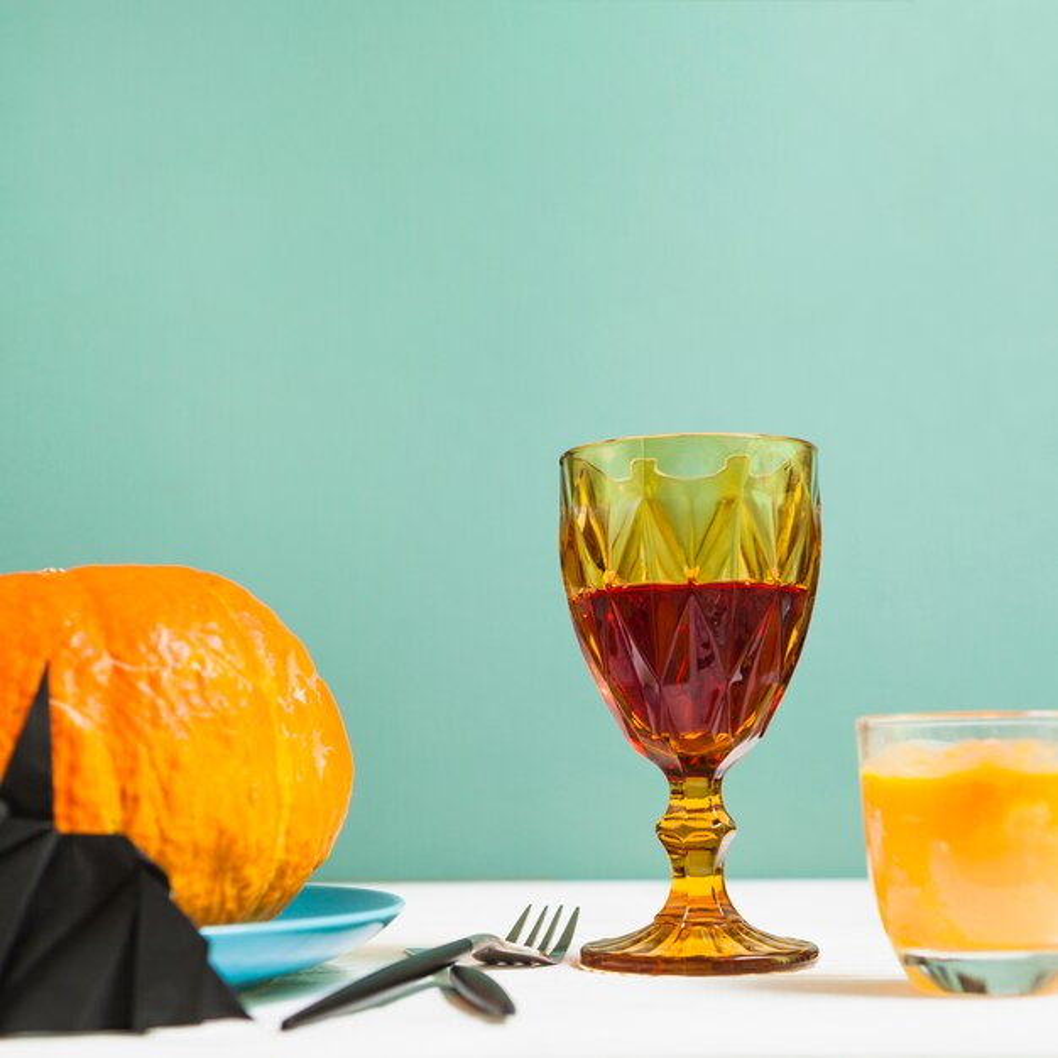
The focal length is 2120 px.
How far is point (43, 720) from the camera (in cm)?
58.4
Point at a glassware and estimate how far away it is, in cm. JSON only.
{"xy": [692, 648], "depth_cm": 66.8}
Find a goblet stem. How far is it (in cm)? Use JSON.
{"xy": [697, 901], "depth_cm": 66.4}
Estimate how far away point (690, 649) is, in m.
0.668
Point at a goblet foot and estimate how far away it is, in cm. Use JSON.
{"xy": [698, 950], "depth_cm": 64.4}
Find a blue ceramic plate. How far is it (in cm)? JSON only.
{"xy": [301, 933], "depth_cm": 57.4}
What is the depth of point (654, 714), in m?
0.678
